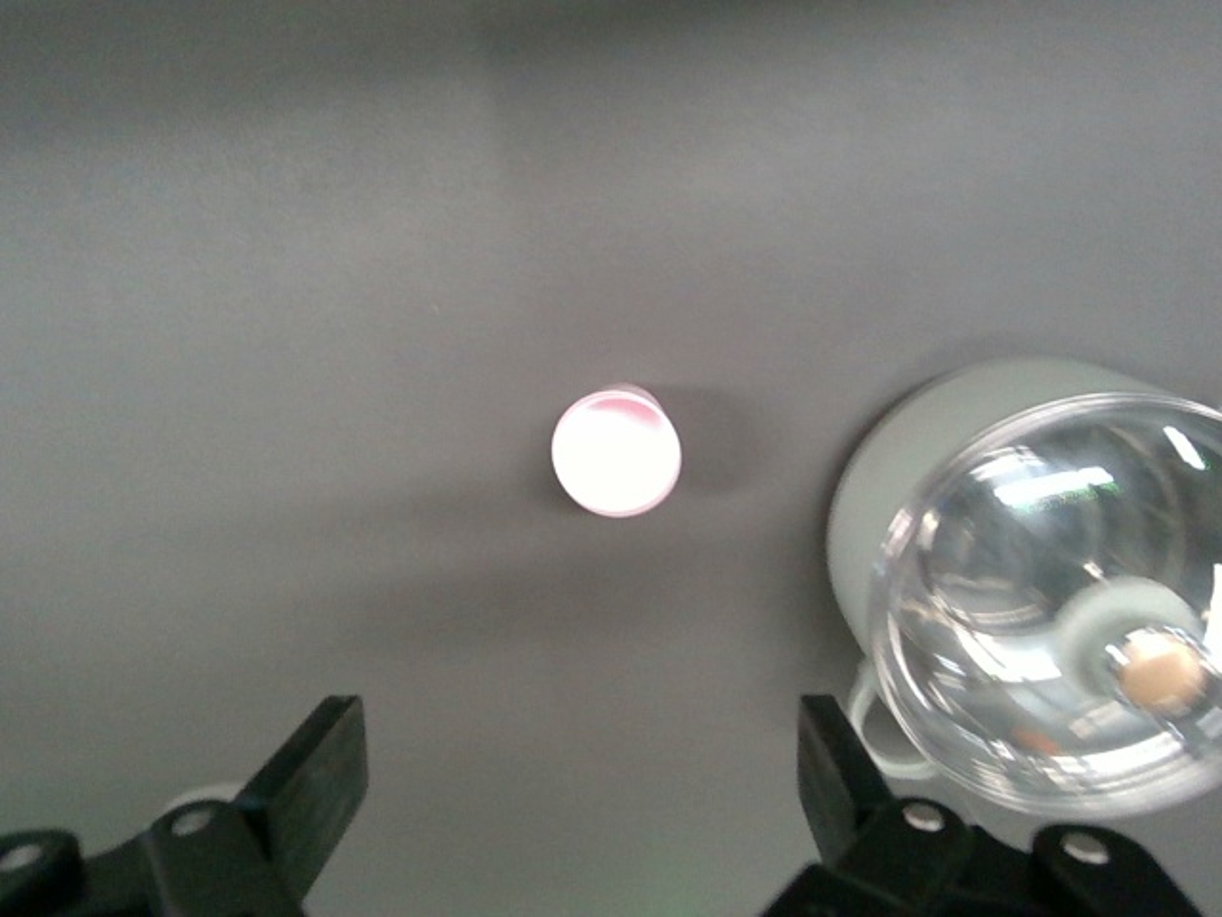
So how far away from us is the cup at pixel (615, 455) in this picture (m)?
approx. 0.450 m

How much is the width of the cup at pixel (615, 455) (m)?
approx. 0.078 m

